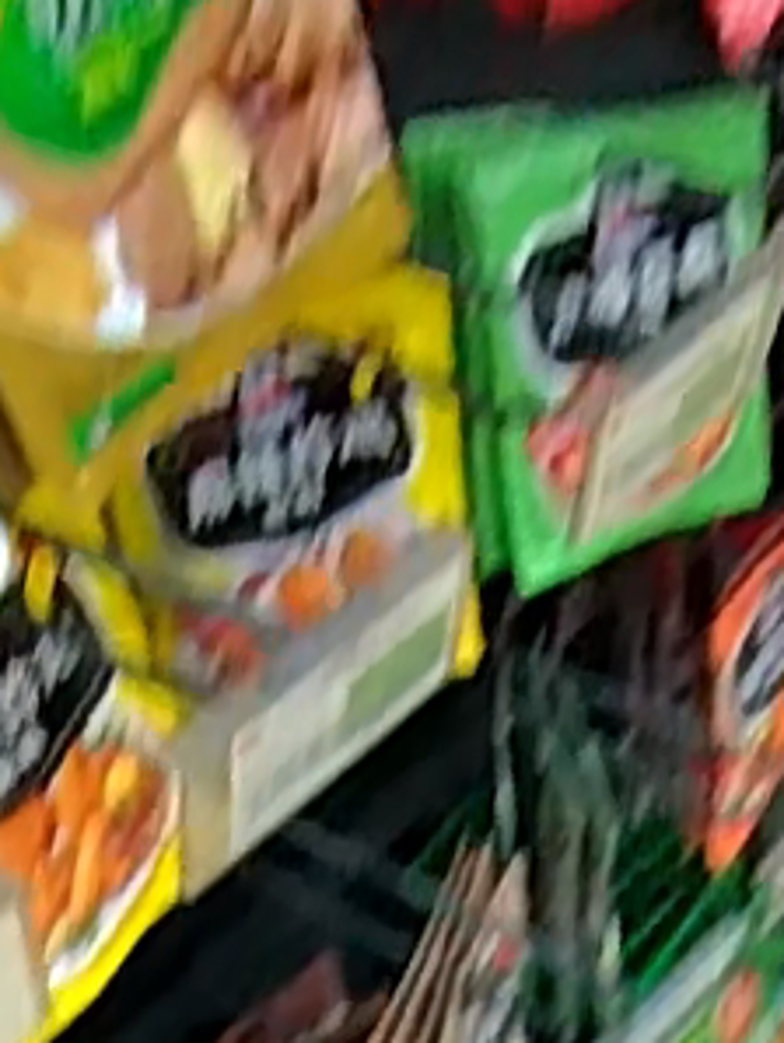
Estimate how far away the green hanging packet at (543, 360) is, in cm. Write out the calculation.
Edge pixels: (540, 105), (540, 593)
Actual size ≈ 18.1 cm
Size in pixels = 593 - 105 = 488 px
Focal length ≈ 1970 px
Depth = focal length · actual size / size in pixels = 1970 · 18.1 / 488 = 73.1 cm
